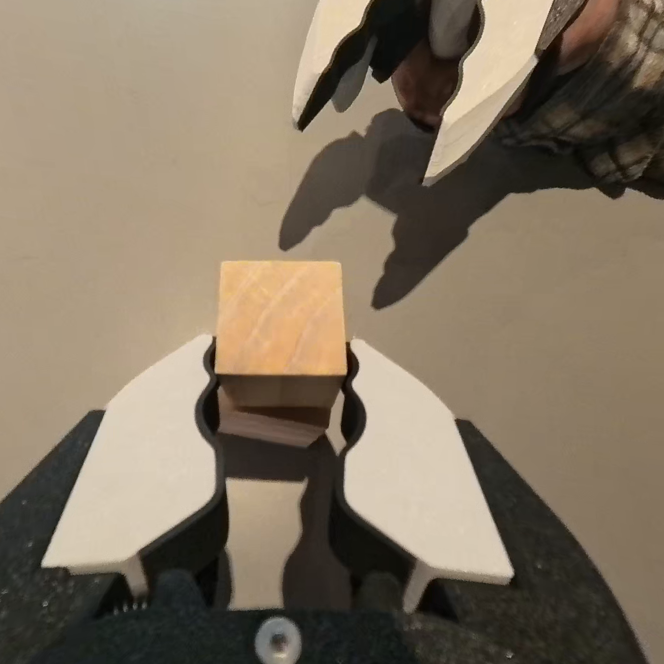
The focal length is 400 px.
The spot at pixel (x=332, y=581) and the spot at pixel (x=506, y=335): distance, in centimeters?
Roughly 17.1cm.

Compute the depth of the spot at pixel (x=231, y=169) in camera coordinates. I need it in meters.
Roughly 0.260m from the viewpoint.

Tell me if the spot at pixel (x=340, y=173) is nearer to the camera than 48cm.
Yes.

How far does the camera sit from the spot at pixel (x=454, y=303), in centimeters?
I'd estimate 25.5cm.

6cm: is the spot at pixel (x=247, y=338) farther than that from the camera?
Yes.

